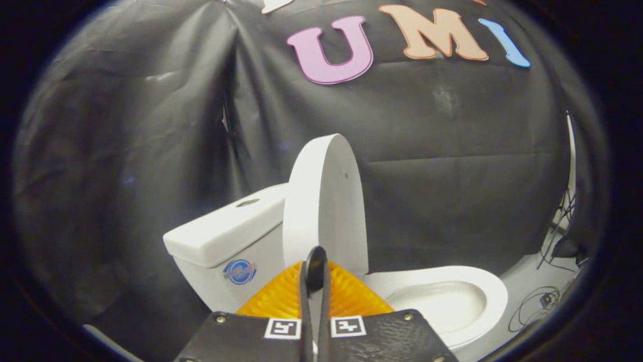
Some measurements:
Prompt: Estimate the true distance between the point at (229, 249) and the point at (296, 58).
A. 159 cm B. 113 cm C. 58 cm D. 81 cm
Response: D.

Prompt: i need the depth for the point at (225, 285)
A. 36 cm B. 20 cm
Response: B.

Prompt: is the point at (247, 129) further away than 40 cm from cam
A. No B. Yes
Response: B.

Prompt: How far is the point at (229, 249) from where the picture was taken?
A. 15 cm B. 22 cm
Response: B.

Prompt: For this image, determine the depth of the point at (263, 58).
A. 104 cm B. 33 cm C. 71 cm D. 48 cm
Response: C.

Prompt: From where this photo was taken, how far away is the point at (285, 162)?
A. 37 cm B. 157 cm C. 76 cm D. 324 cm
Response: C.

